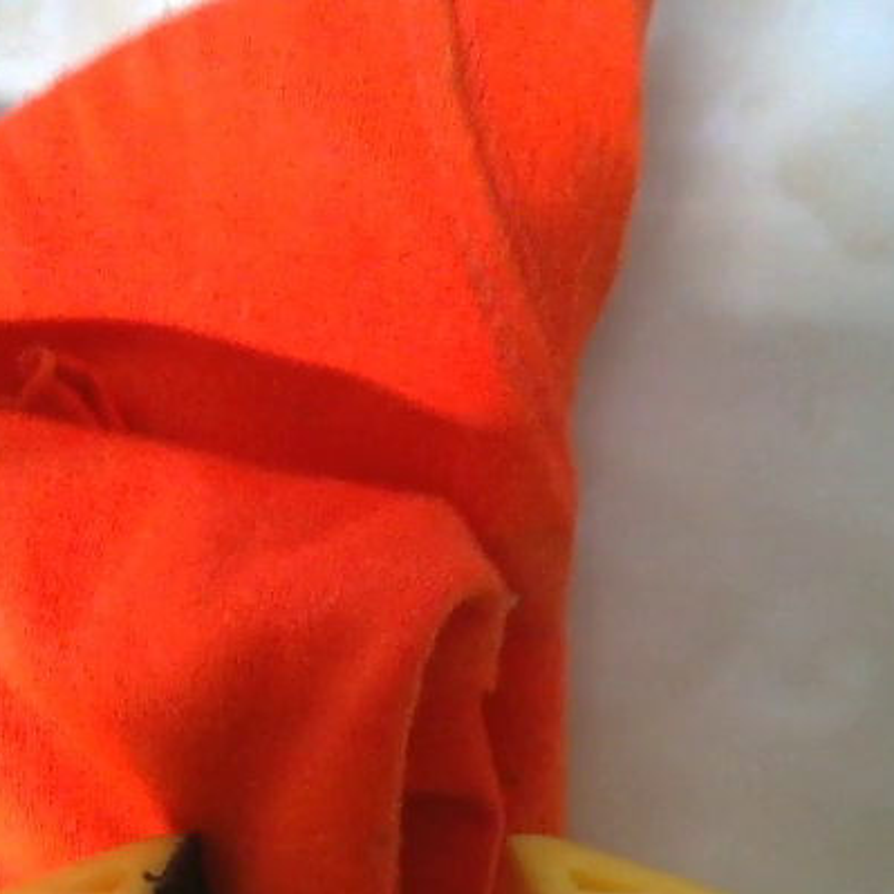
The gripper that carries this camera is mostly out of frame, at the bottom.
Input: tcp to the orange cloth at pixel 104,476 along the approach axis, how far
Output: 24mm more.
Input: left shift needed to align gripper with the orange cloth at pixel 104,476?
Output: yes
